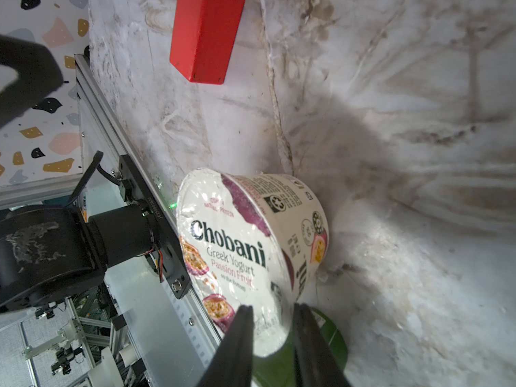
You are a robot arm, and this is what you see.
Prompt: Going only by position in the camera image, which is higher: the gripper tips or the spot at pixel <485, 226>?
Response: the spot at pixel <485, 226>

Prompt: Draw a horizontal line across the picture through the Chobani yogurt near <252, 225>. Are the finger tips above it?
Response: no

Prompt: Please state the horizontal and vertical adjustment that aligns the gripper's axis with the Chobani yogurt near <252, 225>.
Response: left 0.9 centimetres, then up 3.2 centimetres

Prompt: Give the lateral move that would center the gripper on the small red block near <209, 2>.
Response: left 3.8 centimetres

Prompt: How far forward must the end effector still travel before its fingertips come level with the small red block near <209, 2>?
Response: 9.9 centimetres

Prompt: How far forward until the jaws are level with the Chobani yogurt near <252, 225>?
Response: 1.5 centimetres

